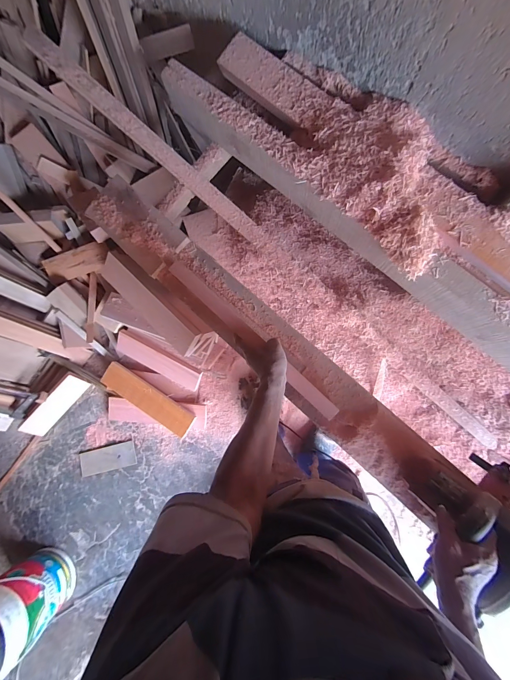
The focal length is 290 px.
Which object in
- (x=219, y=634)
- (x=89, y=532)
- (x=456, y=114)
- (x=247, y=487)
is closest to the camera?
(x=219, y=634)

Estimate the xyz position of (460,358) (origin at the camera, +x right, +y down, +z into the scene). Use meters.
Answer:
(0.811, 0.073, 1.148)

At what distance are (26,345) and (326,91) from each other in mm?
1488

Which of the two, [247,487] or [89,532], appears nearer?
[247,487]

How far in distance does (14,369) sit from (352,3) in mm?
1707

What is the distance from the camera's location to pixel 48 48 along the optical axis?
77.4 cm

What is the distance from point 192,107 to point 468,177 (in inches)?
30.31

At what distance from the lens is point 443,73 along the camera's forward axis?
0.591 metres

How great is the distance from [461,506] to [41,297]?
64.45 inches

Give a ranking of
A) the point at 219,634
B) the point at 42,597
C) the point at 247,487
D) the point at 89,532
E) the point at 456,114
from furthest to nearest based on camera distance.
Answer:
the point at 89,532
the point at 42,597
the point at 456,114
the point at 247,487
the point at 219,634

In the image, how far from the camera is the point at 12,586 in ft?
3.624

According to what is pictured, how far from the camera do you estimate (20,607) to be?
1067 millimetres

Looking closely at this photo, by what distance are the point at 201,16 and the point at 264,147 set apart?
0.547 metres

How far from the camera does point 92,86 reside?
31.54 inches

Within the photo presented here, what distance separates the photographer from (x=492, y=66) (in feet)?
1.742

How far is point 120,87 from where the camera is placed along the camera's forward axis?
1.014 m

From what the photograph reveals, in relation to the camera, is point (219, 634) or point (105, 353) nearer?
point (219, 634)

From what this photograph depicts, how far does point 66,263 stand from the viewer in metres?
1.292

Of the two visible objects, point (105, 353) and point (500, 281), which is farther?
point (105, 353)

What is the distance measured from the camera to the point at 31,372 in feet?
4.469

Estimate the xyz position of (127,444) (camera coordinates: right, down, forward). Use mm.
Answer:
(-612, 504, 1394)

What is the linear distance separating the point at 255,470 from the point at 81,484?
1330 mm

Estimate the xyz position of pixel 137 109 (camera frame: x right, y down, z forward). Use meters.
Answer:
(-0.427, -0.840, 1.056)
